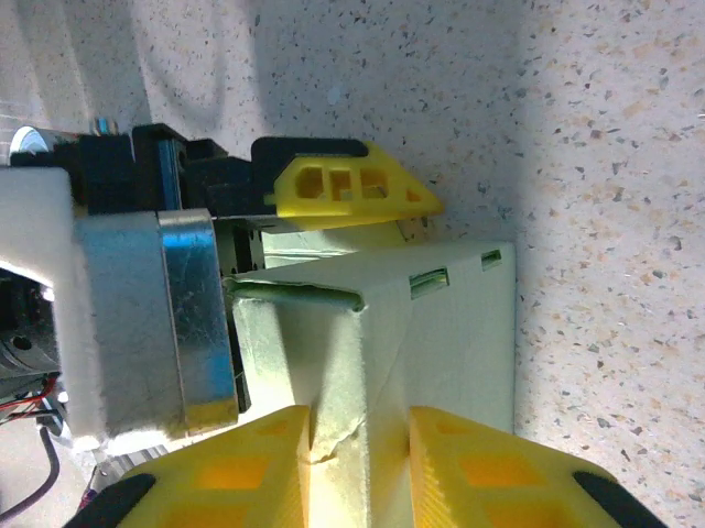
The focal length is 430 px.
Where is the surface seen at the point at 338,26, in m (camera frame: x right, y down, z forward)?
(-0.007, -0.107, 0.189)

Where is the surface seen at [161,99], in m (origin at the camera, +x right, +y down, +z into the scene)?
(-0.122, -0.107, 0.270)

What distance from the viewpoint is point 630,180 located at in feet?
0.443

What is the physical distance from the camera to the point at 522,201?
15.4 cm

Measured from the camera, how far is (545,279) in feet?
0.504

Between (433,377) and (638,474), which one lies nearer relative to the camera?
(433,377)

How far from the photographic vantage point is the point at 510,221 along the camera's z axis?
0.158 m

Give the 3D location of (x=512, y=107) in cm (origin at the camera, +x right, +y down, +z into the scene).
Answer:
(5.6, -5.7, 15.2)

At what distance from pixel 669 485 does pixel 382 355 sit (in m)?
0.123

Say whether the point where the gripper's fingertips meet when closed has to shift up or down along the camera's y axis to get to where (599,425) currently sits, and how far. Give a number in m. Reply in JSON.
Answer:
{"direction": "down", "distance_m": 0.020}

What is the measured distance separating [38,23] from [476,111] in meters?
0.389

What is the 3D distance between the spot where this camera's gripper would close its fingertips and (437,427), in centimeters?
2.0

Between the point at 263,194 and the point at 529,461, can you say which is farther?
the point at 263,194

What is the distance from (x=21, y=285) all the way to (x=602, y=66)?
20.4 cm

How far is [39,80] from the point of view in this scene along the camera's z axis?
36.6cm

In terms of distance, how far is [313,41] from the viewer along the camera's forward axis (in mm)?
198

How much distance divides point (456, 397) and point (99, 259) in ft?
0.304

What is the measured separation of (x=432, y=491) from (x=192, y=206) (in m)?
0.106

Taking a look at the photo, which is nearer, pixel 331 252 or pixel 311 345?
pixel 311 345

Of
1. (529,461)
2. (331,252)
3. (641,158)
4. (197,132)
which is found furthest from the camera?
(197,132)

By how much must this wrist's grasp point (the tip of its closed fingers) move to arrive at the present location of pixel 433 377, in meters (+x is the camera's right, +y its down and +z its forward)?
(0.018, -0.008, 0.013)

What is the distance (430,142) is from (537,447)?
129 mm

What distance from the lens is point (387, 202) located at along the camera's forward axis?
0.153 meters

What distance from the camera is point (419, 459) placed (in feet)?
0.248

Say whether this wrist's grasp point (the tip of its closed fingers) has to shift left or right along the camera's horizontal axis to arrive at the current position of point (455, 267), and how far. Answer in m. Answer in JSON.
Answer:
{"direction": "right", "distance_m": 0.025}

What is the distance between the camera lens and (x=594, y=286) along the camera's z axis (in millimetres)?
145

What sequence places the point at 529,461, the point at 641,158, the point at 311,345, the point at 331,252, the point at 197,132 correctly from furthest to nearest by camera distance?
1. the point at 197,132
2. the point at 331,252
3. the point at 641,158
4. the point at 311,345
5. the point at 529,461
